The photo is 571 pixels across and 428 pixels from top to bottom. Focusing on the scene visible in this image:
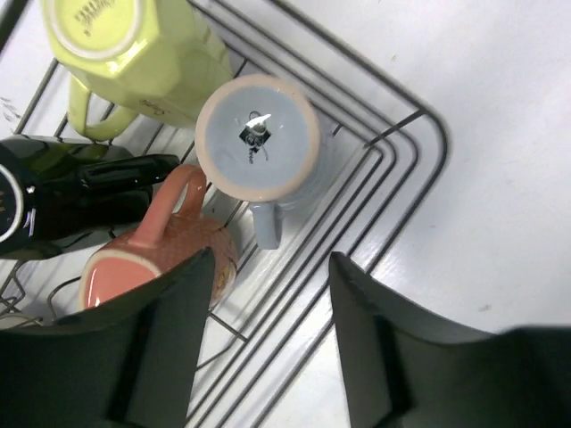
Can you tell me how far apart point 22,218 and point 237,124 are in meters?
0.125

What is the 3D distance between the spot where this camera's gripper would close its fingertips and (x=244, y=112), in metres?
0.083

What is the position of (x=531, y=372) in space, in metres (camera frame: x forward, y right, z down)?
(0.034, 0.024, 0.015)

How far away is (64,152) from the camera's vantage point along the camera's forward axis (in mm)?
215

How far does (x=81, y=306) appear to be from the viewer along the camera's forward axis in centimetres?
19.1

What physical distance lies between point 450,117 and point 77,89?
0.272m

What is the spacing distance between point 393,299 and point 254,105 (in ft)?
0.425

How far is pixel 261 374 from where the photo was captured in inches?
12.67

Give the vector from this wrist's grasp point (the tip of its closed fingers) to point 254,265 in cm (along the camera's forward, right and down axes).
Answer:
(16.3, -2.0, 2.6)

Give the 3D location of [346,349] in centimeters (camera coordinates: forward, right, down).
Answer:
(11.1, 2.0, 4.2)

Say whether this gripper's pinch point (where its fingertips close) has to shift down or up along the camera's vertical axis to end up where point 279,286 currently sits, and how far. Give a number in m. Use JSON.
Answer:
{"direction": "down", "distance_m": 0.045}

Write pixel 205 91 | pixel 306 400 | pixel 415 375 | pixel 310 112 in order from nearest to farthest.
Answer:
pixel 415 375 → pixel 310 112 → pixel 205 91 → pixel 306 400

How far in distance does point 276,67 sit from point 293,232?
141 millimetres

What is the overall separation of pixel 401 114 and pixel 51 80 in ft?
1.028

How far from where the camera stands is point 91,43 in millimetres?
170

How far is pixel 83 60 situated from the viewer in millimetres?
172

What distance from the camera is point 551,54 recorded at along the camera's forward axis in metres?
0.271

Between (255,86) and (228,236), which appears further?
(228,236)

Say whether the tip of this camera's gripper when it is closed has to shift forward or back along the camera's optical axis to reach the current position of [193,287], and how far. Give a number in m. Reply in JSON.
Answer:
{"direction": "back", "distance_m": 0.035}

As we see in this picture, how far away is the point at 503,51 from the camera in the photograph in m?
0.275

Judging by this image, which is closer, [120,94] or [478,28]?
[120,94]

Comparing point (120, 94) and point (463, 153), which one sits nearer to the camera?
point (120, 94)

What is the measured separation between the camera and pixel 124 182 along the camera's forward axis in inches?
8.99

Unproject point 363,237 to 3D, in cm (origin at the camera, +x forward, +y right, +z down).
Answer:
(30.1, 6.8, 1.8)

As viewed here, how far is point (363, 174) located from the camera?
295 mm

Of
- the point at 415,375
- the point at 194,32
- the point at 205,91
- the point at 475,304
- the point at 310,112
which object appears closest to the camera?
the point at 415,375

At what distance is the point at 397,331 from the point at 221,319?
27.5cm
